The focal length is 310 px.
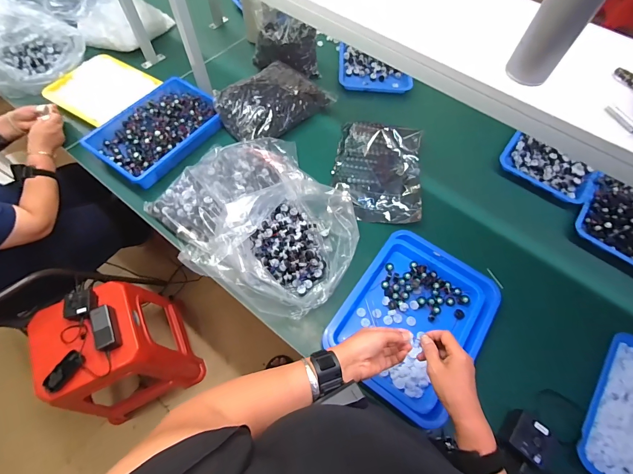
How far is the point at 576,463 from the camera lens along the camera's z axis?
24.51 inches

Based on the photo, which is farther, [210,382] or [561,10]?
[210,382]

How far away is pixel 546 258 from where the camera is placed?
908mm

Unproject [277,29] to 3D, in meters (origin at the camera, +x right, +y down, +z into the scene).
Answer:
(-0.127, -0.685, 1.036)

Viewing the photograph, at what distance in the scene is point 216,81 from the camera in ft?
4.098

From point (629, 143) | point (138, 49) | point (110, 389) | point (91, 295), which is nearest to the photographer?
point (629, 143)

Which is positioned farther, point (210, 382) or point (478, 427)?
point (210, 382)

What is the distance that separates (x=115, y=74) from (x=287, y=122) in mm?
639

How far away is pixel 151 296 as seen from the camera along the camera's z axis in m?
1.271

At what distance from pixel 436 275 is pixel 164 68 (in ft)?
3.905

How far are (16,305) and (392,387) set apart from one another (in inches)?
47.40

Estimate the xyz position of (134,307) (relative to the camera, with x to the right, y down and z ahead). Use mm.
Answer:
(-603, 233, 1043)

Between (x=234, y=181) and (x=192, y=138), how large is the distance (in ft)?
0.735

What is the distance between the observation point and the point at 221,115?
3.139 feet

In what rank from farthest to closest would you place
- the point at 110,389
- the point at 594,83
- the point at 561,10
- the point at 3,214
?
the point at 110,389 > the point at 3,214 > the point at 594,83 > the point at 561,10

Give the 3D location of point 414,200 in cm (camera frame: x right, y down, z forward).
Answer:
(27.6, -10.4, 88.6)

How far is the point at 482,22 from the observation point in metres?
0.661

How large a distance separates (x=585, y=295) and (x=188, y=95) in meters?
1.311

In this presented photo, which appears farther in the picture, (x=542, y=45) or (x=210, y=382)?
(x=210, y=382)

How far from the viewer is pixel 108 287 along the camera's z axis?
1047mm

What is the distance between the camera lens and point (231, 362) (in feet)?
4.515

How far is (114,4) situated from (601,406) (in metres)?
1.728

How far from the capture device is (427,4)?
2.333ft
